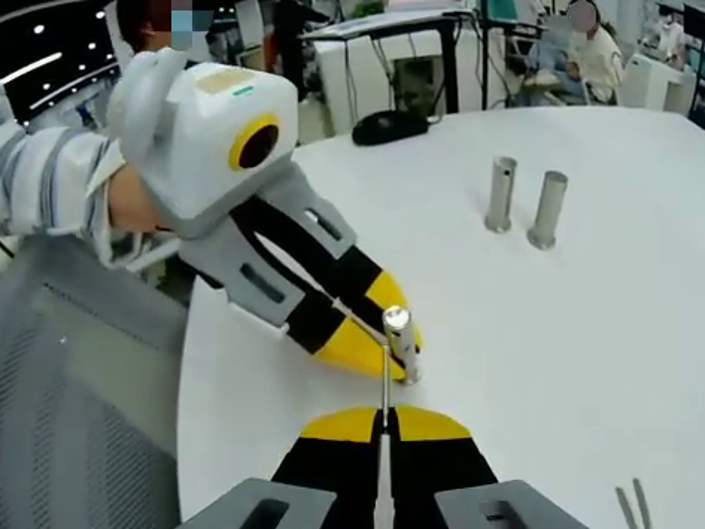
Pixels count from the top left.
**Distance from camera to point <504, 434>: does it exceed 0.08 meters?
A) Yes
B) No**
A) Yes

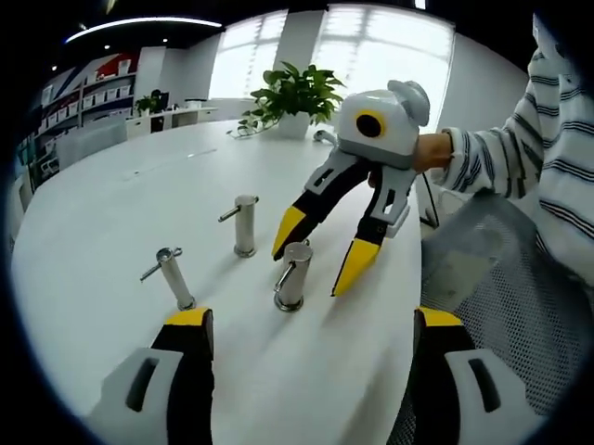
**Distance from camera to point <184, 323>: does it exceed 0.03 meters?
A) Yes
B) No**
A) Yes

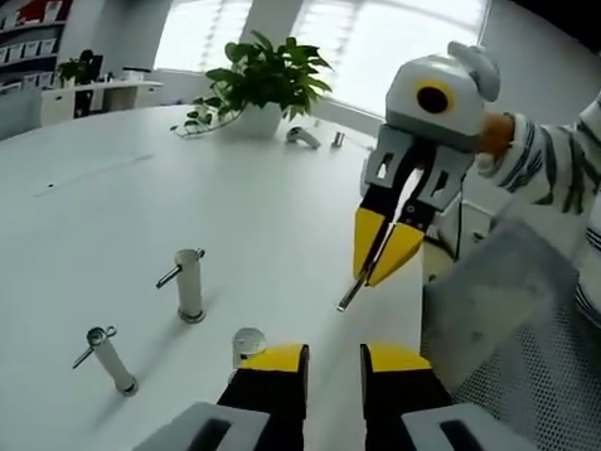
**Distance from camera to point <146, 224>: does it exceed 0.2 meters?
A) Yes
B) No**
A) Yes

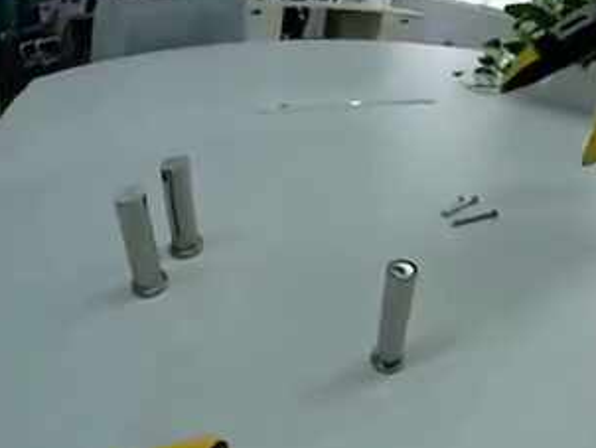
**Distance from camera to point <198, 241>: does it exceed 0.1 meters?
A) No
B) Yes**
B) Yes

